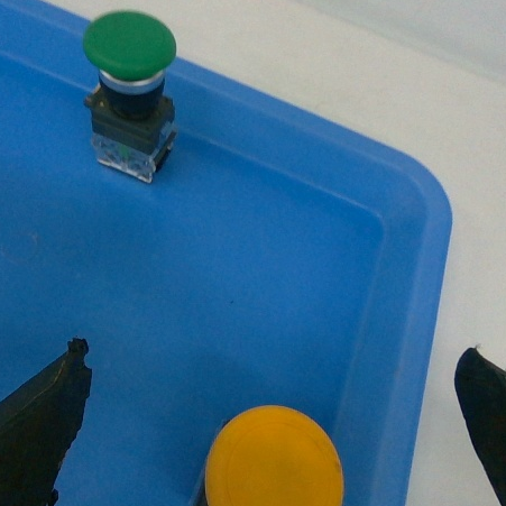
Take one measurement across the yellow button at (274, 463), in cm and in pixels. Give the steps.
Real size ≈ 3.7 cm
Endpoints: (205, 463), (341, 463)
Size in pixels = 341 − 205 = 136 px
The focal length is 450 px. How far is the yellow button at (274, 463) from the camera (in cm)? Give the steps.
Distance = focal length × real size ÷ size in pixels = 450 × 3.7 ÷ 136 = 12.2 cm
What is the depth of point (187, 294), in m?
0.219
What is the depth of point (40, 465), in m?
0.083
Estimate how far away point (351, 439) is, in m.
0.190
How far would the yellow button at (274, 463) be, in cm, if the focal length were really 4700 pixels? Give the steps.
Distance = focal length × real size ÷ size in pixels = 4700 × 3.7 ÷ 136 = 127.9 cm
